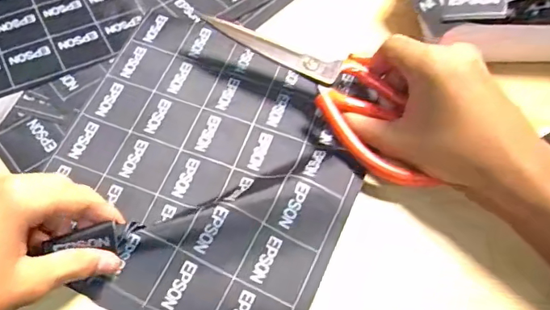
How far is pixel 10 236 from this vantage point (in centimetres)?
21.8

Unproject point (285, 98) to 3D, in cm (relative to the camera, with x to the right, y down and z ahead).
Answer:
(0.6, -4.2, 37.7)

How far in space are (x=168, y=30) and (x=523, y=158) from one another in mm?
271

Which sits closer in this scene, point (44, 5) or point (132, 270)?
point (132, 270)

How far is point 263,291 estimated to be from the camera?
291 millimetres

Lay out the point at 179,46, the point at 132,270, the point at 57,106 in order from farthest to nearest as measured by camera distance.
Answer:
1. the point at 179,46
2. the point at 57,106
3. the point at 132,270

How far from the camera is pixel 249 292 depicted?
290 mm

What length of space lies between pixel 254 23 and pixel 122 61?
0.380 feet

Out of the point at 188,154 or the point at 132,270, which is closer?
the point at 132,270

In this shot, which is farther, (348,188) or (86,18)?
(86,18)

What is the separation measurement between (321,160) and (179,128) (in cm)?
10.4

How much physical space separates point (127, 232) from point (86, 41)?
0.604 feet

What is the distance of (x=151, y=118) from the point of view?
1.158 feet

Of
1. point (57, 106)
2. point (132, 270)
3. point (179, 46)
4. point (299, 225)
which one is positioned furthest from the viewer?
point (179, 46)

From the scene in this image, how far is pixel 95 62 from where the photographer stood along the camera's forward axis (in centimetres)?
37.3

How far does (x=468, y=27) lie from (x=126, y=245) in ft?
0.949

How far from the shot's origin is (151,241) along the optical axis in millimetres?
294

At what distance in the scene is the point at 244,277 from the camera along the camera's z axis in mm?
295

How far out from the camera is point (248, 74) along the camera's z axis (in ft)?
1.270

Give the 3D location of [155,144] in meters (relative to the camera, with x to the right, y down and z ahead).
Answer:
(-0.086, -0.007, 0.340)

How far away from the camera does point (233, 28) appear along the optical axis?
0.411m

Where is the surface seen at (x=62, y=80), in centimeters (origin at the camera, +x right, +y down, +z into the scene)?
(-16.4, -5.8, 36.1)

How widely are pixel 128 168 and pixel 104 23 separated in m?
0.143
